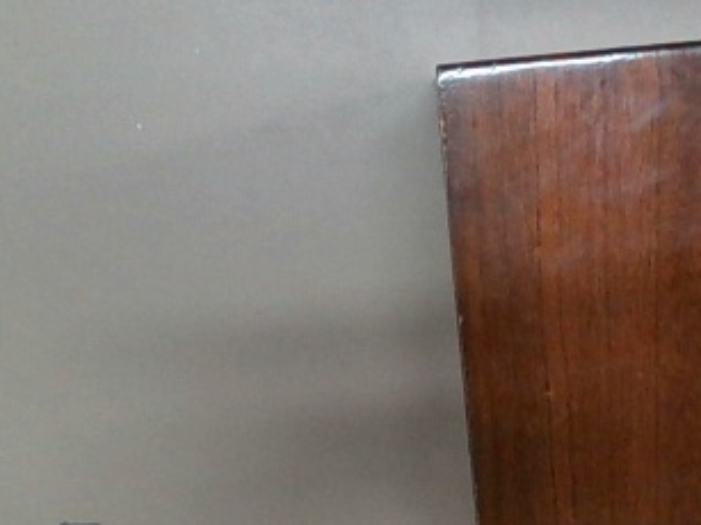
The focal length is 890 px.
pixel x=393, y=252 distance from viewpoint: 24 inches
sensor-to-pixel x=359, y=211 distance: 24 inches
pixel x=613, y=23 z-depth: 22 inches
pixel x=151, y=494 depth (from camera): 25 inches
